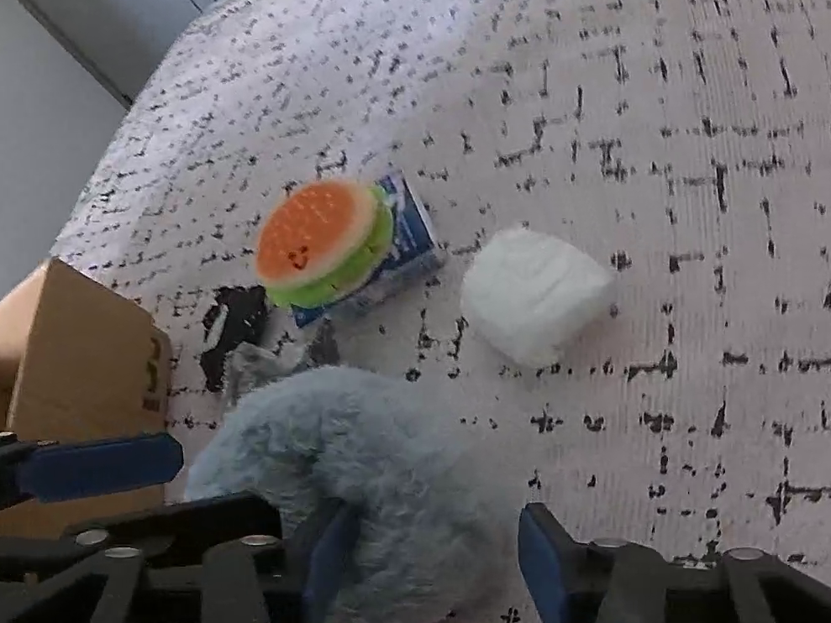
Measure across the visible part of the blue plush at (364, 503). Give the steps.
Real span ≈ 8.1 cm
Endpoints: (250, 392), (466, 603)
Apparent span = sqrt((466 - 250)^2 + (603 - 392)^2) = 302 px
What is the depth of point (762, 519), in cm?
16.4
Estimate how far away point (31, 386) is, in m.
0.250
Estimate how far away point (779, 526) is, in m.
0.161
